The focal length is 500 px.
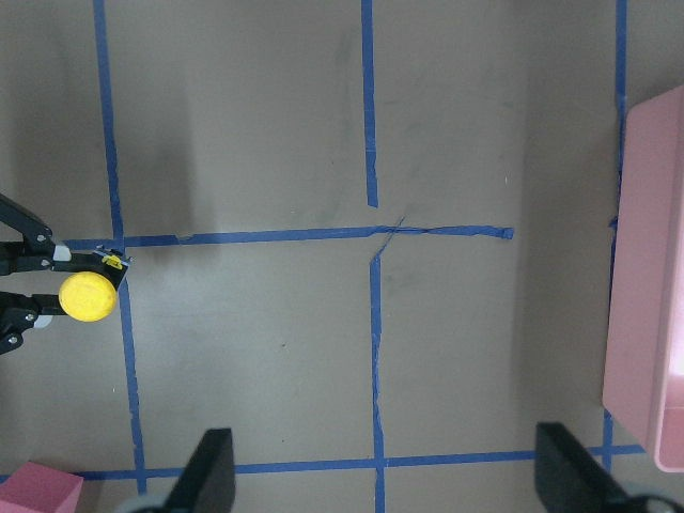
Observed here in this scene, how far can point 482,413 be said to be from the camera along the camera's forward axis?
500 mm

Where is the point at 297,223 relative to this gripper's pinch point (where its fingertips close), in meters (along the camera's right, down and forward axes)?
(-0.056, -0.090, 0.312)

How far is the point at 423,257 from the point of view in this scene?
0.48 m

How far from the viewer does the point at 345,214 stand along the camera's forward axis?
1.548 ft

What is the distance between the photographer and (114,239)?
1.544 ft

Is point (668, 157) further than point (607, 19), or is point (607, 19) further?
point (607, 19)

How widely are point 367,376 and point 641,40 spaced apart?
40.9 cm

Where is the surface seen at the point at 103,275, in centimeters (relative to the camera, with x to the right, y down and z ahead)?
(-17.8, 1.3, 36.7)

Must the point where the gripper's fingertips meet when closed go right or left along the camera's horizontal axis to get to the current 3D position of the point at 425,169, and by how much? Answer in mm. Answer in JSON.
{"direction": "right", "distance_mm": 65}

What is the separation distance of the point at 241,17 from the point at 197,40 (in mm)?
45

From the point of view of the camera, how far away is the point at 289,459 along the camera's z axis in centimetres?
50.2

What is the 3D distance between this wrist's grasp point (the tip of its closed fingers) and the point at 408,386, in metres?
0.35

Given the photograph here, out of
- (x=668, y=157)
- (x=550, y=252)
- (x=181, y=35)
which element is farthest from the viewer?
(x=550, y=252)

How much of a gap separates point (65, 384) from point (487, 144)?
18.53 inches

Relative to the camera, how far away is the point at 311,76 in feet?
1.49

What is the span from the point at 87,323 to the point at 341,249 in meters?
0.26

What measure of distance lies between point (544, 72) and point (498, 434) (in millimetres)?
355

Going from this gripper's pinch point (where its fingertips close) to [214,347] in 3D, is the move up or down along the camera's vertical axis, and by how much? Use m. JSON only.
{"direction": "down", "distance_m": 0.030}

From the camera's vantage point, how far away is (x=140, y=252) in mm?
473

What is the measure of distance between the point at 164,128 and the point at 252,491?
1.207 feet

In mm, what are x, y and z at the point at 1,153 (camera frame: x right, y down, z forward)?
(-317, -97, 458)

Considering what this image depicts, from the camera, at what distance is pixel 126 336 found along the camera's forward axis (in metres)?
0.48

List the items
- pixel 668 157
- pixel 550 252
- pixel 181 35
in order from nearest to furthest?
1. pixel 668 157
2. pixel 181 35
3. pixel 550 252

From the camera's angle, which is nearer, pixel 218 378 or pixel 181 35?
pixel 181 35

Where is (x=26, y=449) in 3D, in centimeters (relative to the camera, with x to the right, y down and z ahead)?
(-31.9, 19.3, 49.6)

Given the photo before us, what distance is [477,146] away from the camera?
1.529ft
